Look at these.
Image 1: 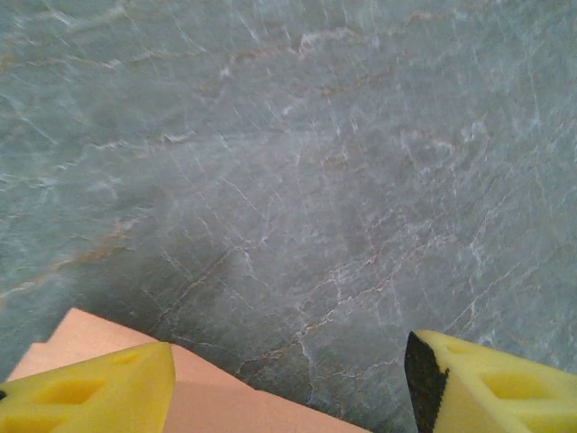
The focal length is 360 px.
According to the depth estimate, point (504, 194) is 26.9 centimetres from the camera.
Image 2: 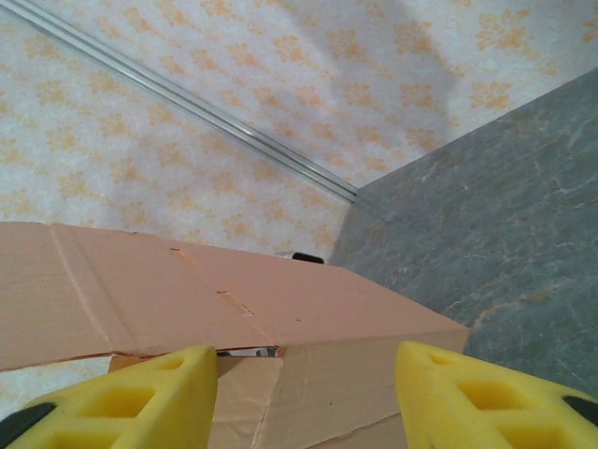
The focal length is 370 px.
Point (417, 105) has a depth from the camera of 52.7 centimetres.
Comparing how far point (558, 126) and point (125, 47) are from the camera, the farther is point (125, 47).
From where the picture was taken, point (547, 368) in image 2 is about 27.4 centimetres away.
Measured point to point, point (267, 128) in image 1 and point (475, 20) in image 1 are 18.3 centimetres apart.
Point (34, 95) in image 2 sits 69.1 centimetres from the camera.
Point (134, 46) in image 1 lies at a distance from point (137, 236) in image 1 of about 9.1 centimetres.
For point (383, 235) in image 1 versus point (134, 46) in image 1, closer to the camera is point (134, 46) in image 1.
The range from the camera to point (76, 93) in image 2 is 71.4 centimetres.
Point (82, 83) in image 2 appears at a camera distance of 72.0 centimetres.
